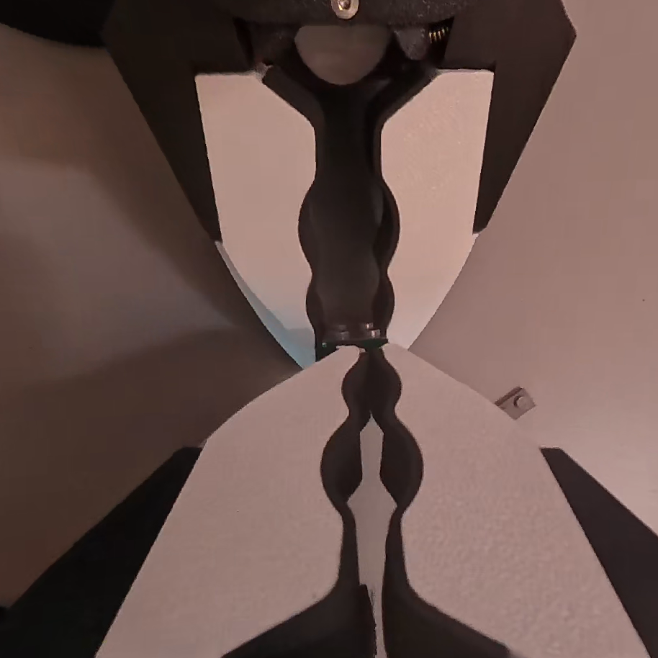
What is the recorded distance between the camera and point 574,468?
0.087 metres

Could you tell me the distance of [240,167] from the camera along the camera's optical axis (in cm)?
14.9

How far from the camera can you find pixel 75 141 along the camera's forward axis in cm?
21.5

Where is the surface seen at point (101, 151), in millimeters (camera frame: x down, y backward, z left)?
(-58, -215, 77)

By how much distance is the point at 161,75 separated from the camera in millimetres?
138

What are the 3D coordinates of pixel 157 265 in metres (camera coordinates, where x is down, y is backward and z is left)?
(-0.020, -0.210, 0.058)

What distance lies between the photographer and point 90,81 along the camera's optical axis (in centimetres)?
21.8

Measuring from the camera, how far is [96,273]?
210 mm

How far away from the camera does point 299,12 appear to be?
0.127m

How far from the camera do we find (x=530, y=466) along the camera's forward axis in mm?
88

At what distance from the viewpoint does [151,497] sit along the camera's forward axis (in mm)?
86
